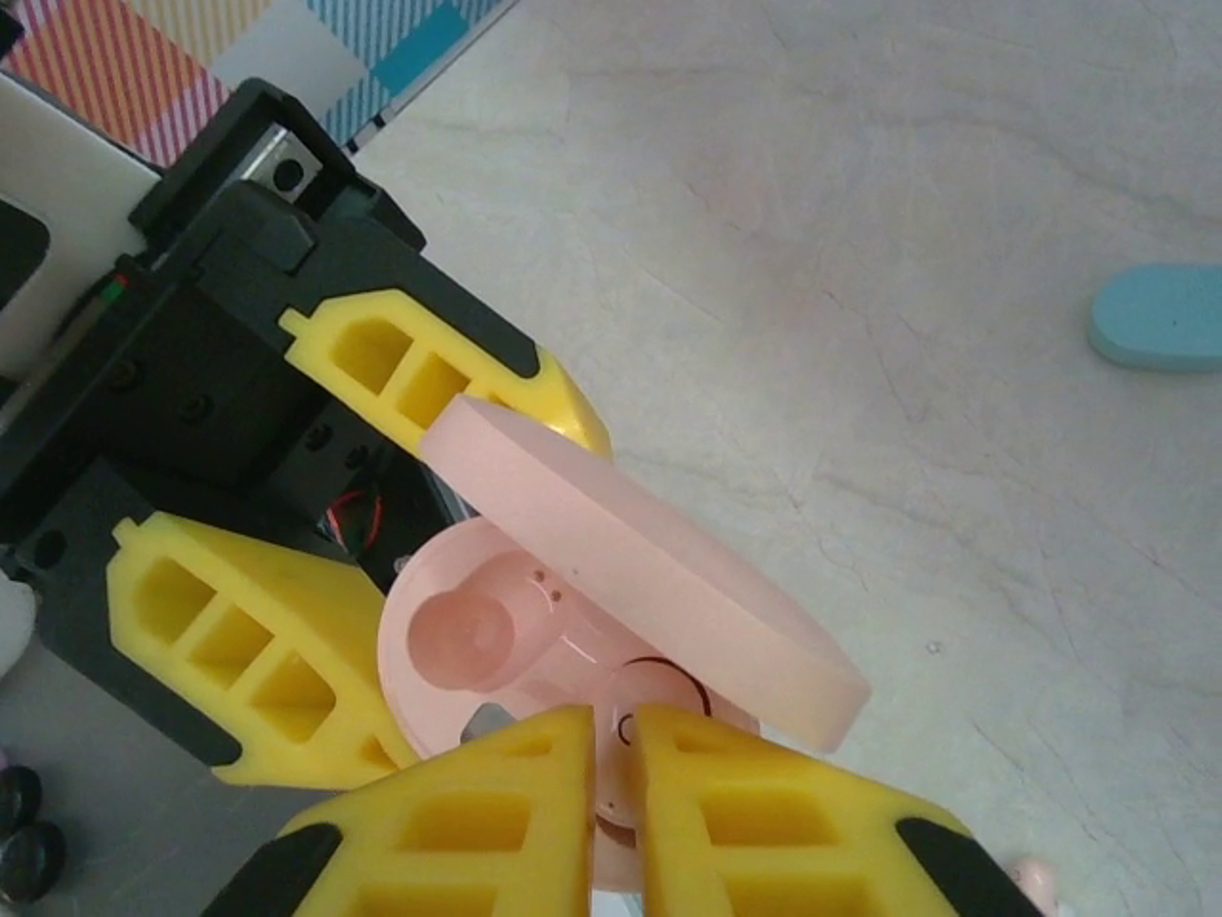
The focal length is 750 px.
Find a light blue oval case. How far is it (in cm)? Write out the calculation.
Pixel: (1156, 316)
Edge pixels: (1155, 264), (1155, 367)
Apparent span = 367 - 264 = 103 px
Physical span ~ 4.3 cm
Depth = focal length * physical span / apparent span = 750 * 4.3 / 103 = 31.3 cm
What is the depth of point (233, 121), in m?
0.126
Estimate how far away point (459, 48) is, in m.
0.587
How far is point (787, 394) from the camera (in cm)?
38.6
